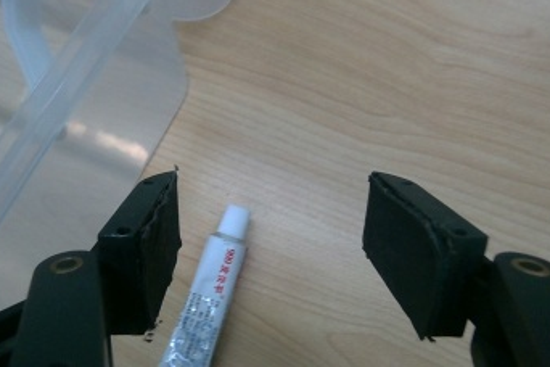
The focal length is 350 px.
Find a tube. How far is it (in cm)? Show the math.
Location: (213, 298)
Opposite edges: (192, 283), (231, 298)
Size in pixels = √((231 - 192)² + (298 - 283)²) = 42 px
Real size ≈ 2.0 cm
Distance = focal length · real size / size in pixels = 350 · 2.0 / 42 = 16.7 cm
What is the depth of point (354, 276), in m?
0.186
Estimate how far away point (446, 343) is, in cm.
17.5
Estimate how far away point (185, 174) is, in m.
0.206
